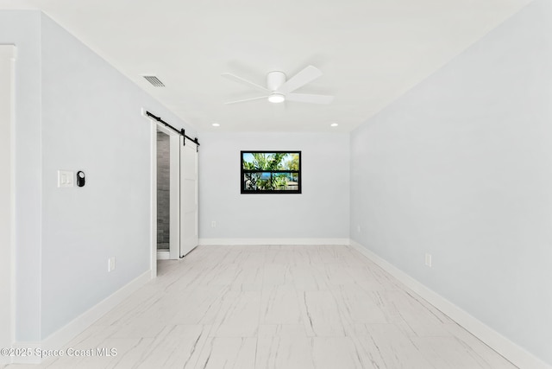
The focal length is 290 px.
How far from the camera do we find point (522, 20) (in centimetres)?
182

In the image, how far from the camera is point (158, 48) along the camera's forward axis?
2.36 meters

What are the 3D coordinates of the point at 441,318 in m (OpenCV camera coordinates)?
(1.37, 1.11, 2.44)

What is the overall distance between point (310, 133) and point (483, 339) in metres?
4.32

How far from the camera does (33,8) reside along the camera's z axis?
186 centimetres

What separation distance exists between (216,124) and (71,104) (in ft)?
9.67

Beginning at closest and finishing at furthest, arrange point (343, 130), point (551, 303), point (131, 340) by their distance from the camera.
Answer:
point (551, 303) → point (131, 340) → point (343, 130)

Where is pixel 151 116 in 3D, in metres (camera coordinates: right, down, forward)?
(-1.45, -0.79, 3.42)

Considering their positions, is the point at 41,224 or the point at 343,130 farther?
the point at 343,130

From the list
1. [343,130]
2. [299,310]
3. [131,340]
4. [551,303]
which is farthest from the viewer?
[343,130]

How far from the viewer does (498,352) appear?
1.93 metres

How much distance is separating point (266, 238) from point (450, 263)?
3.67 metres

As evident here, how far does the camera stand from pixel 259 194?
5.75 meters

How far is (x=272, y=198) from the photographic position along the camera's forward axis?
227 inches

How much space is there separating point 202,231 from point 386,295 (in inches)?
147

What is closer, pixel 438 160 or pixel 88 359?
pixel 88 359

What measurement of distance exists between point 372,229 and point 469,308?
2272 millimetres

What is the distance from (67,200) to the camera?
2.10 metres

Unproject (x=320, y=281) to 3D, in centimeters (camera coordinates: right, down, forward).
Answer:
(52, 114, 346)

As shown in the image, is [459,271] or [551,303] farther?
[459,271]

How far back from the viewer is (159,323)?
2.35 meters

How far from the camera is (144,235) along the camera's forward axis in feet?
10.8

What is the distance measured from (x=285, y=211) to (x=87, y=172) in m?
3.87
